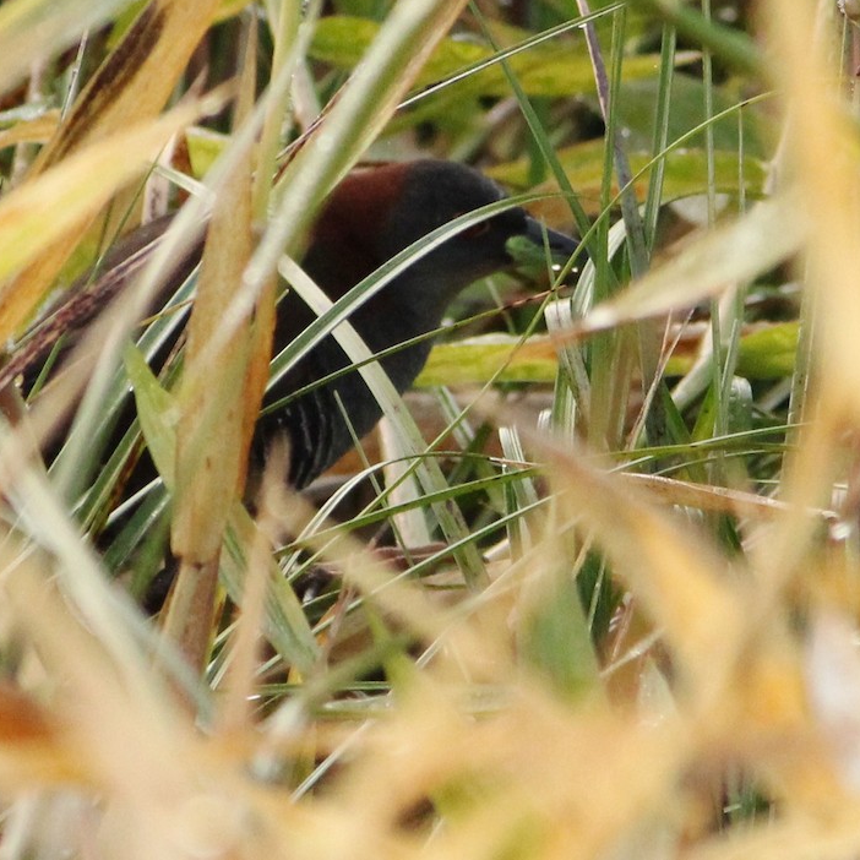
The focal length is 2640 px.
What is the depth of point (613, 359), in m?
0.567
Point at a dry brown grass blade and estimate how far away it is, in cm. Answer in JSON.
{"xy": [218, 406], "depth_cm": 48.8}
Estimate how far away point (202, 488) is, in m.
0.487
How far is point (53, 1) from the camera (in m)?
0.443
